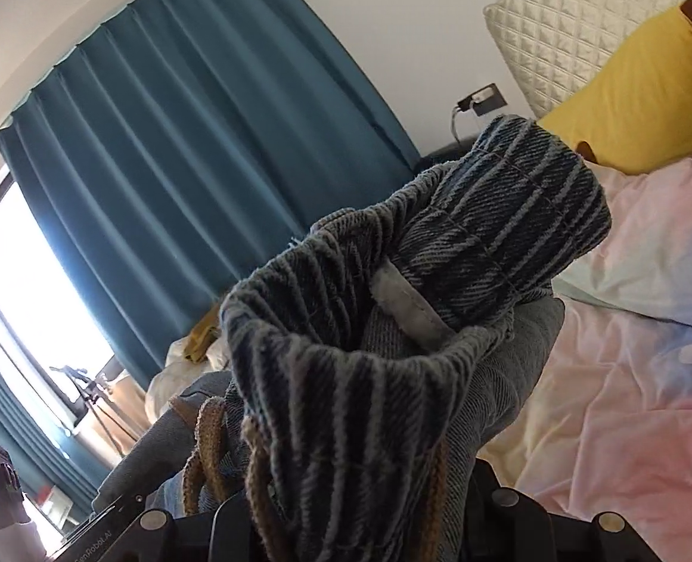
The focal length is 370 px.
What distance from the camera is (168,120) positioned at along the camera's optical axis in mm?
1473

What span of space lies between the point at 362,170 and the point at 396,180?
18.0 cm

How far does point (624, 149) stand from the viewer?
1.230ft

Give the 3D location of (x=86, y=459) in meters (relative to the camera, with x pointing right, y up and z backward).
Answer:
(-1.507, -0.919, -1.498)

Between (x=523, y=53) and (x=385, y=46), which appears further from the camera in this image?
(x=385, y=46)

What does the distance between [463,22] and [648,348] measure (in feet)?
3.45

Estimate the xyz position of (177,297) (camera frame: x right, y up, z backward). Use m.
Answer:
(-0.791, -0.057, -1.590)

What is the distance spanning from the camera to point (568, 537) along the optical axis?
54mm

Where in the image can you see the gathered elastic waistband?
(372,347)

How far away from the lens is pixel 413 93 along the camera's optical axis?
141.8 cm

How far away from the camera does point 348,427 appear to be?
0.180ft

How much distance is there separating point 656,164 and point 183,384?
4.940 ft

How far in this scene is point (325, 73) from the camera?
5.379 ft

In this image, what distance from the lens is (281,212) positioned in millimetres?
1624

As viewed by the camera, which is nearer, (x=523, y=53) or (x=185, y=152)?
(x=523, y=53)

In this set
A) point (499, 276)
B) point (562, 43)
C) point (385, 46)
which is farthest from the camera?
point (385, 46)

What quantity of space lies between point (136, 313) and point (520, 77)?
5.710 feet

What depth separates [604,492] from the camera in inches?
7.37
